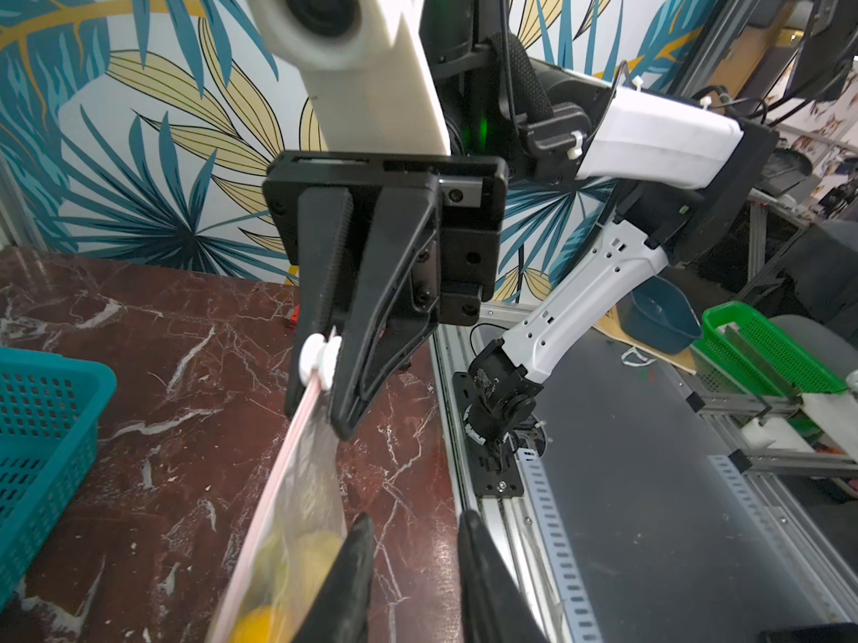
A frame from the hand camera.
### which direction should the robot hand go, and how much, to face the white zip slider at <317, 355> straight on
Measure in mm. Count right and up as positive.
(-30, +29)

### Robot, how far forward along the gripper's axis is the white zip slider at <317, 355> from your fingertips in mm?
32

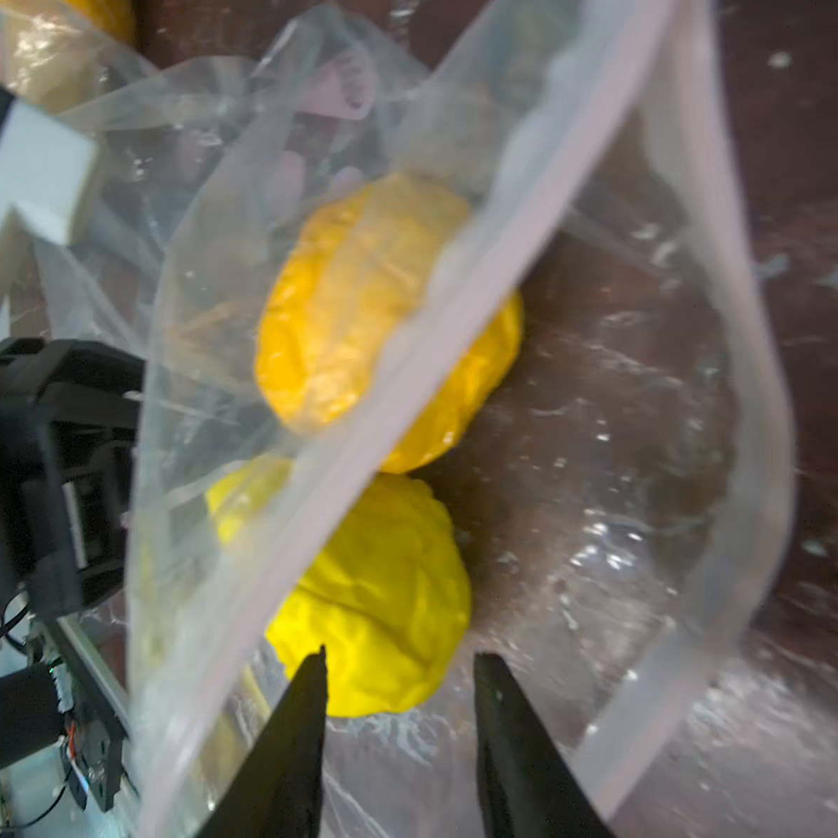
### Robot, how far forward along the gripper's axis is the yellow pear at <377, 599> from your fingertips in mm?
28

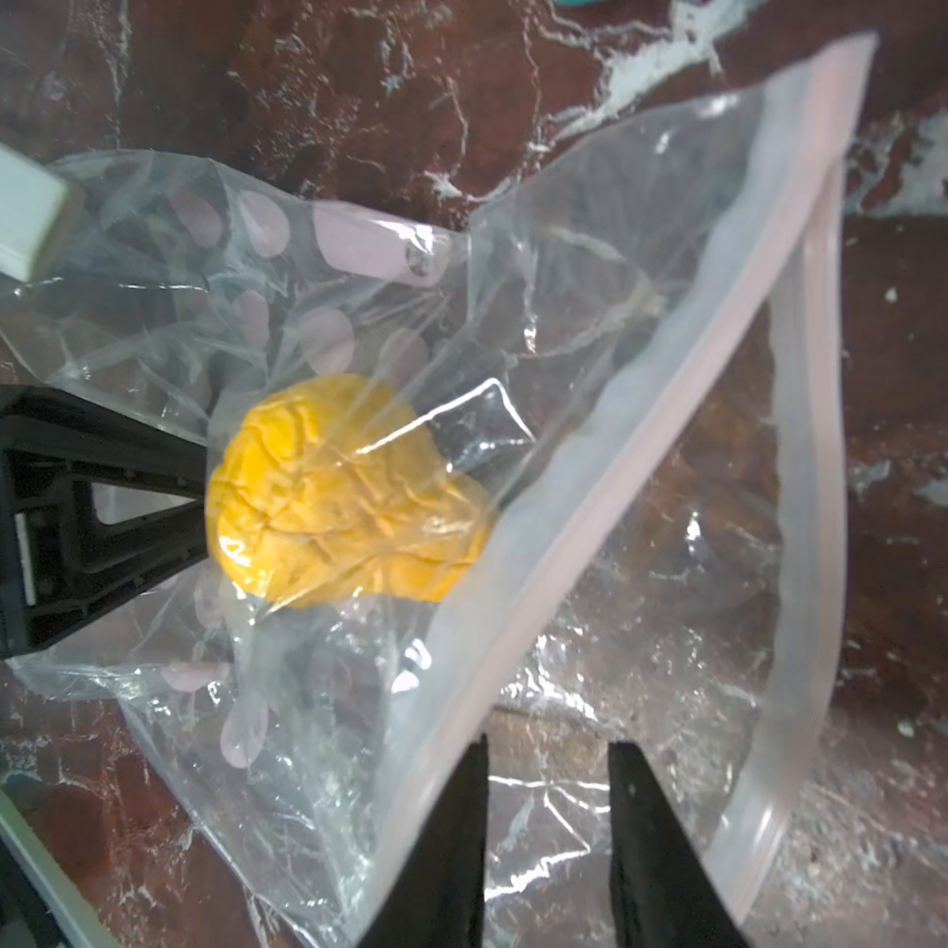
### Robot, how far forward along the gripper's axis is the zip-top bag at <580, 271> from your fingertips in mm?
112

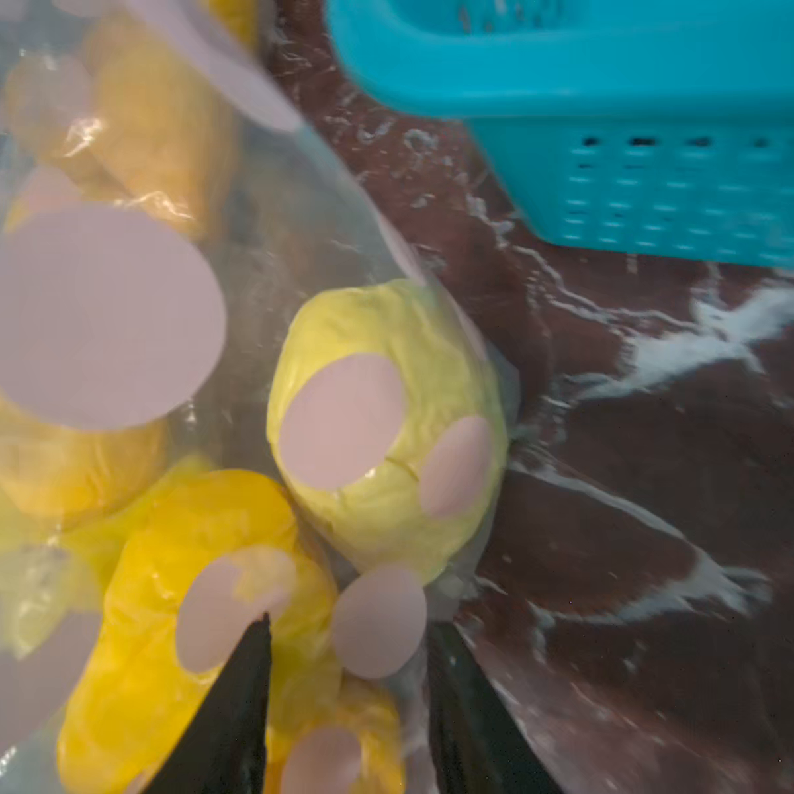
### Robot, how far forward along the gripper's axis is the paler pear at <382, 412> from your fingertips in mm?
25

